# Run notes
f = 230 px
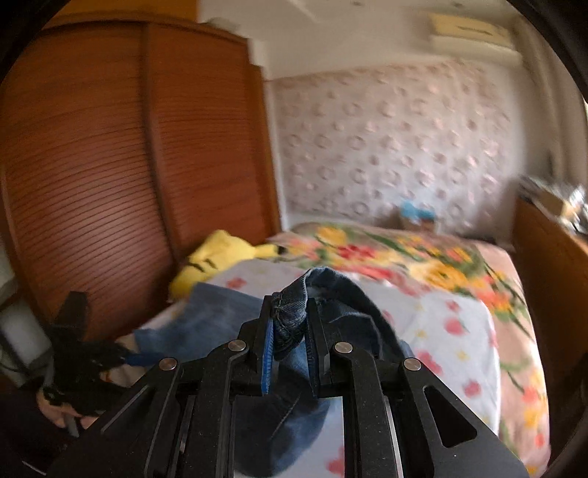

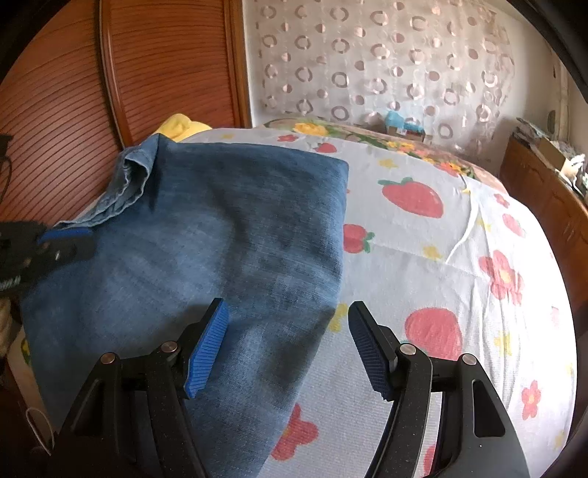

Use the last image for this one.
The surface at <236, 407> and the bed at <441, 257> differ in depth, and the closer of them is the surface at <236, 407>.
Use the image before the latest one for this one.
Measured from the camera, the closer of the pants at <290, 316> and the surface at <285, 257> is the pants at <290, 316>.
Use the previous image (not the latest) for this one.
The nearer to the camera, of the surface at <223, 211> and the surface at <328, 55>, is the surface at <223, 211>.
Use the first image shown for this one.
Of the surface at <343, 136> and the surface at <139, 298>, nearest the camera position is the surface at <139, 298>.
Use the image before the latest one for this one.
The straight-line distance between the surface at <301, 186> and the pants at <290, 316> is 2.3 metres.
